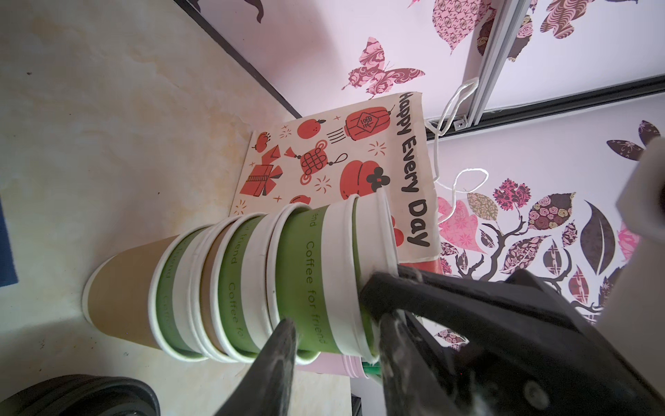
Tell me, which is farther from the gripper's fingertips: the printed paper bag located at (342,162) or the brown paper cup located at (122,291)?
=> the printed paper bag
Could you check if the top green cup located at (324,274) is to the left or right of the brown paper cup located at (122,291) in this image?
=> right
hey, quick one: if someone slid the printed paper bag located at (342,162) over to the top green cup located at (324,274), would it be getting closer to the camera or farther from it?
=> closer
To place the printed paper bag located at (342,162) at the top green cup located at (324,274), would a person move it down or up in the picture?
=> down
